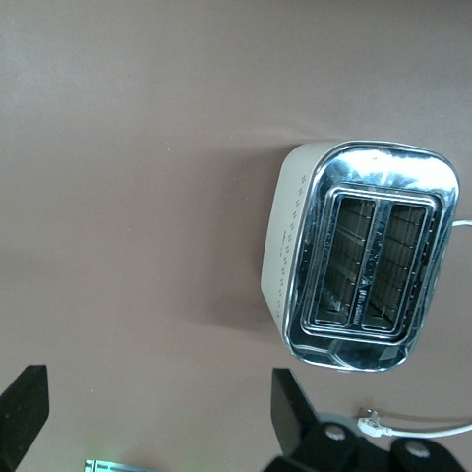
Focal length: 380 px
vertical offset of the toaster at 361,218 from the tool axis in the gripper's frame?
0.051 m up
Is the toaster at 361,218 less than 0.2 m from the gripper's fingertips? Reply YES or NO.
NO
